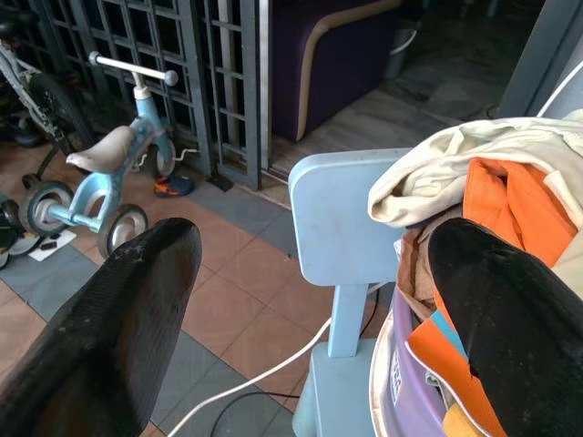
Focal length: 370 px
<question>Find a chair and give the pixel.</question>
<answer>(342, 218)</answer>
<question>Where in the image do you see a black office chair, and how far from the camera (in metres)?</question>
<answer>no black office chair visible</answer>
